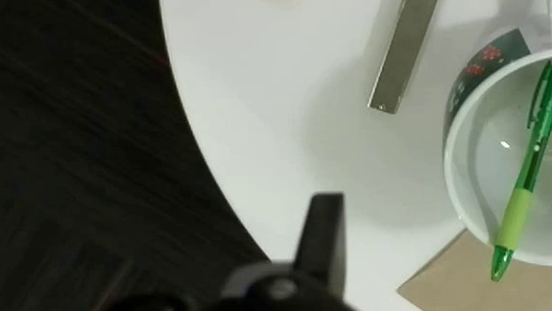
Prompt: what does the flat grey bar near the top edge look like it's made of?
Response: It looks like metal.

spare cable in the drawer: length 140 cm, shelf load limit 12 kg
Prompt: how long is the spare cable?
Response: The spare cable is 140 cm long.

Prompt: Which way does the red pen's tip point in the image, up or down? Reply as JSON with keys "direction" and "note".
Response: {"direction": "down", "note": "The pen is green, not red."}

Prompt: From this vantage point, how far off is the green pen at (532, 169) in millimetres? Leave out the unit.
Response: 331

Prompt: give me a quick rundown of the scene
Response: A white table with a curved edge fills most of the view, with a dark floor to the left. On the right is a white round container with a pen resting in it, beside a flat brown piece, and a grey bar lies near the top. Part of the dark gripper shows at the bottom.

